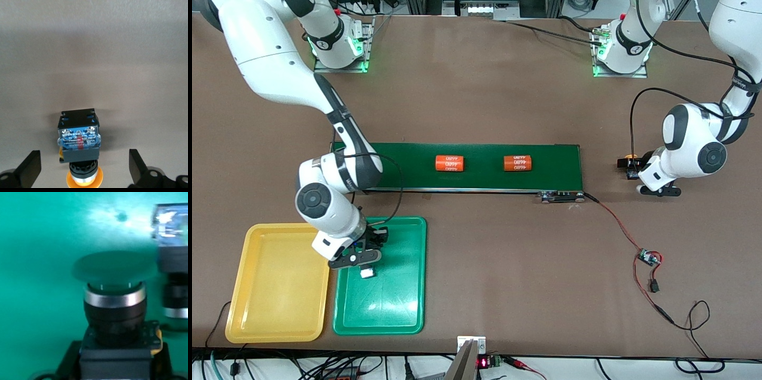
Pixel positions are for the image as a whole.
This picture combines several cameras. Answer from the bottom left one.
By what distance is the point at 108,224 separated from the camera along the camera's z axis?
0.633ft

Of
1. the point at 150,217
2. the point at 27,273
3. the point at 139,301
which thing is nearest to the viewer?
the point at 139,301

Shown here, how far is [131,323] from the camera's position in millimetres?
133

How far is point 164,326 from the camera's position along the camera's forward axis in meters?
0.191

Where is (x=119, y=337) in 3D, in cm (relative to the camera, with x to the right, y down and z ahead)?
(1.2, 2.3, 13.5)

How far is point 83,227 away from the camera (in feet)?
0.644

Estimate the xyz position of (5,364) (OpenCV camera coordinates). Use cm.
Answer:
(-6.0, 5.3, 22.0)

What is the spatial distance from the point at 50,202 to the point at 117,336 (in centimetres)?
10.8

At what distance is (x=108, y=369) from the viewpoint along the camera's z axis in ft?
0.449

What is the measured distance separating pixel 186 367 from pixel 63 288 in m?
0.099

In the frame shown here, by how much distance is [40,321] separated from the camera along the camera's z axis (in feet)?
0.691

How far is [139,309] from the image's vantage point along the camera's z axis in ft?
0.437

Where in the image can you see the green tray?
(9, 222)

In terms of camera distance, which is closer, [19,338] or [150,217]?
[150,217]

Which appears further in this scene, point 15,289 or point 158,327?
point 15,289

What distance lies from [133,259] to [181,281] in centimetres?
3.7

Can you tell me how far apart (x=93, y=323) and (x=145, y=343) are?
26mm

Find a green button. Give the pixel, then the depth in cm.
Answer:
[115, 320], 13.1 cm

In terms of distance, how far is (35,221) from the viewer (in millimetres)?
202
